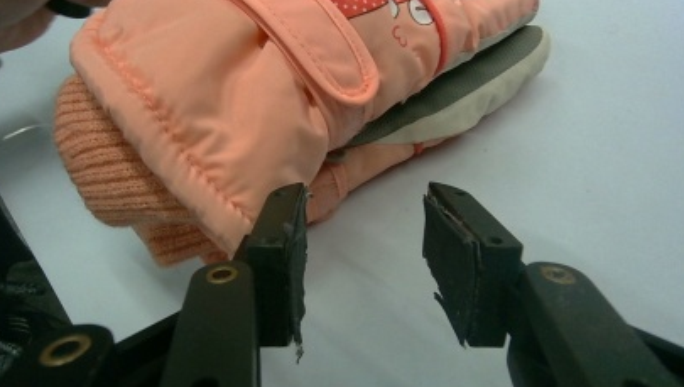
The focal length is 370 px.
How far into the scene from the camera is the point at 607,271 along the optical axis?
0.140 m

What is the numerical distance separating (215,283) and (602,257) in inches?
5.71

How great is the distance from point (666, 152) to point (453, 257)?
14.3 centimetres

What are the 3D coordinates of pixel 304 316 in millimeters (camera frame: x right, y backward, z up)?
(-15, -150, -50)

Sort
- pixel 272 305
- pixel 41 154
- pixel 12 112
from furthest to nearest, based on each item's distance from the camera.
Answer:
pixel 12 112 > pixel 41 154 > pixel 272 305

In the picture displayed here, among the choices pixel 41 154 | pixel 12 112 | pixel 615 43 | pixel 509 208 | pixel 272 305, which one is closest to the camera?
pixel 272 305

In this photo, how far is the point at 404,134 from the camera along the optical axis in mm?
166

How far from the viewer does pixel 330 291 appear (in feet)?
0.507

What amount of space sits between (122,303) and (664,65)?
0.290 meters

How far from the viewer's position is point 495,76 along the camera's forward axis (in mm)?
179

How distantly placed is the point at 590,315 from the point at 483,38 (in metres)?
0.150

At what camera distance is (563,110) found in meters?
0.182

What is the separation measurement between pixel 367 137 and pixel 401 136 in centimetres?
1.6

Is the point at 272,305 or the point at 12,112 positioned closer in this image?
the point at 272,305

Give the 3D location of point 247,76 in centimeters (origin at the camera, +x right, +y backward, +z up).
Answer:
(-3.1, -12.0, 3.8)

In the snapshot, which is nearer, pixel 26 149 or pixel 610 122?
pixel 610 122

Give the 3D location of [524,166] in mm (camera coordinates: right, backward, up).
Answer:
(84, -169, 12)

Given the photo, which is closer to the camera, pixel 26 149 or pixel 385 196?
pixel 385 196

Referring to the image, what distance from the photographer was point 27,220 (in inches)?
8.04

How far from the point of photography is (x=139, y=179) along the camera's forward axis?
0.120 meters

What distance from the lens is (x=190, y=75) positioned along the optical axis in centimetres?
11.3

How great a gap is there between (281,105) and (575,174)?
131 mm

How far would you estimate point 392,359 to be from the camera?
137 mm
